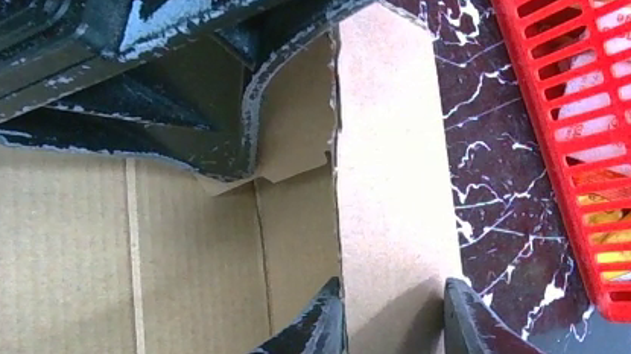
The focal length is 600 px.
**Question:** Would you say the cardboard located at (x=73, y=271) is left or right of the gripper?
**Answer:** left

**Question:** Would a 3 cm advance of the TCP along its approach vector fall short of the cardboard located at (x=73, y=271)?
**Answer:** no

